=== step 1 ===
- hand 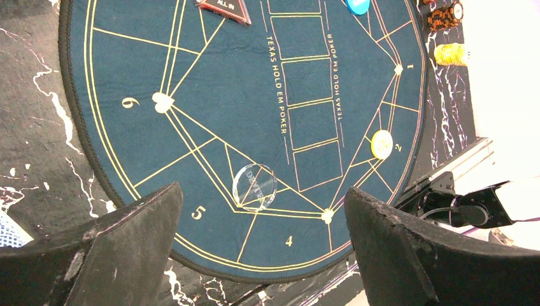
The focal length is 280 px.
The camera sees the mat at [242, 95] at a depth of 0.352 metres.
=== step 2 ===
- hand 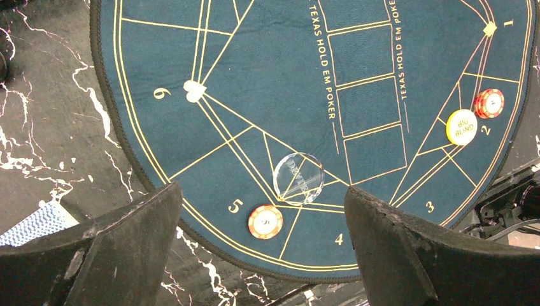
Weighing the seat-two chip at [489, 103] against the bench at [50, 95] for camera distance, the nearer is the bench.
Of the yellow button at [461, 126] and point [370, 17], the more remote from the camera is the yellow button at [461, 126].
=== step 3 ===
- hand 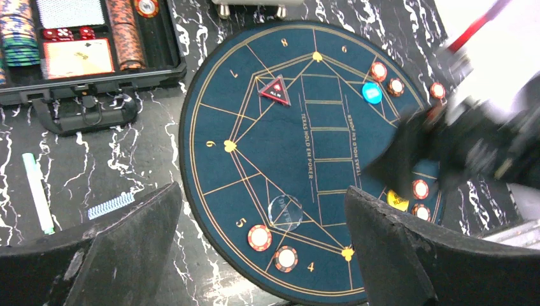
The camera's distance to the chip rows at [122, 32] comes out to 0.454 metres.
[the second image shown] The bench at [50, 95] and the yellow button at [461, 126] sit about 0.499 metres from each other.
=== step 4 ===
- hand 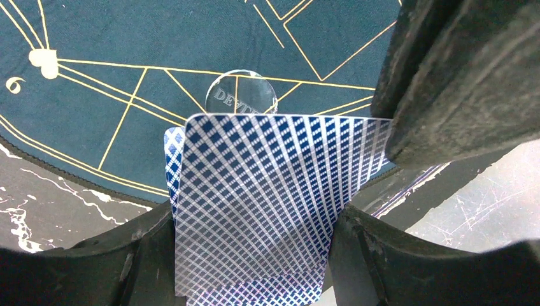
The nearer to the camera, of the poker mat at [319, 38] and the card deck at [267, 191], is the card deck.
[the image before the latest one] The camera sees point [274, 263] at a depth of 0.465 metres.
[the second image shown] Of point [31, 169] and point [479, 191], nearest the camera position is point [31, 169].
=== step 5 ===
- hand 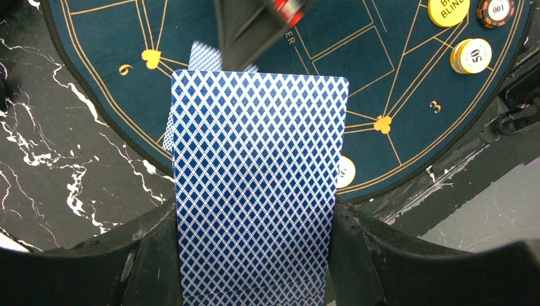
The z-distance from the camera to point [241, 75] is 0.093 metres.
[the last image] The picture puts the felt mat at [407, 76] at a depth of 0.345 metres.
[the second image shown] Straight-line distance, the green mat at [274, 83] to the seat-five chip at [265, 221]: 0.157 metres.
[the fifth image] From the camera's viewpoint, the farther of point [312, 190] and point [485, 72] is point [485, 72].
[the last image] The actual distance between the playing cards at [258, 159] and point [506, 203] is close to 0.470 metres.
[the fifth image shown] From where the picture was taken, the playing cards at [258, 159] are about 0.102 metres away.
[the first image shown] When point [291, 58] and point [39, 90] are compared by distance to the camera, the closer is point [39, 90].
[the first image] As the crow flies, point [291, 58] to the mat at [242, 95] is 0.092 metres.
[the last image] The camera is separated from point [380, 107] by 0.349 metres.
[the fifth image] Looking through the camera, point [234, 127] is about 0.097 metres away.
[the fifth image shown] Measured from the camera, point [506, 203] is 0.399 metres away.
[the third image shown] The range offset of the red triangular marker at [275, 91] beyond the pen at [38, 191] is 0.139 metres.
